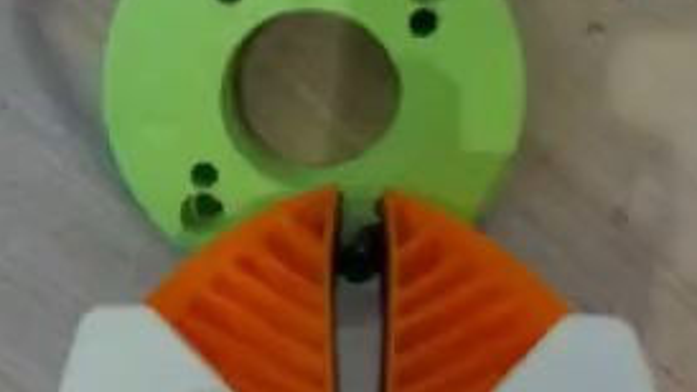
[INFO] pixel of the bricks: Not in this picture.
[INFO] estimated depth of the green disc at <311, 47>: 21.1 cm.
